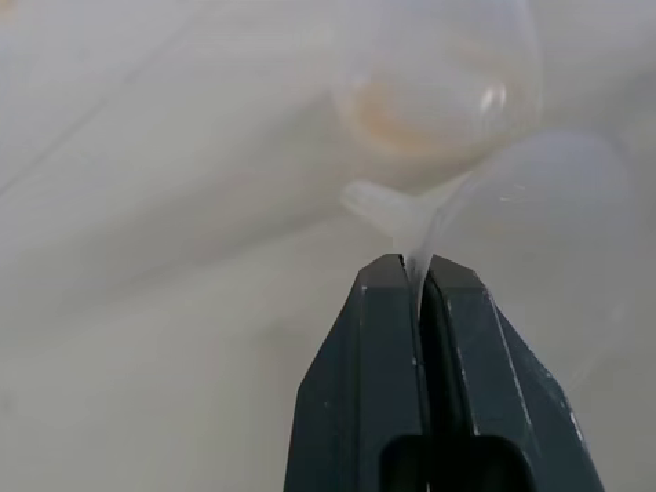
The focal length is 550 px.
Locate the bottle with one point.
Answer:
(433, 31)

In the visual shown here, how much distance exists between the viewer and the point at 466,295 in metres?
0.073

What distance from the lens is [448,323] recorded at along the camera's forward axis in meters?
0.068

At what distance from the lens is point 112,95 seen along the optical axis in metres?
0.336

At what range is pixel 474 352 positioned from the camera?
0.064m

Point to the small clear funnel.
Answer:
(536,189)

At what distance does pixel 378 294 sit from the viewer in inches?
2.94

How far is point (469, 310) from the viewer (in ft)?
0.230

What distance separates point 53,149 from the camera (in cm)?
32.2

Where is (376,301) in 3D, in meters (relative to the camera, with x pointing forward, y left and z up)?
(0.074, -0.007, -0.007)

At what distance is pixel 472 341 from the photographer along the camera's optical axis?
0.066 m
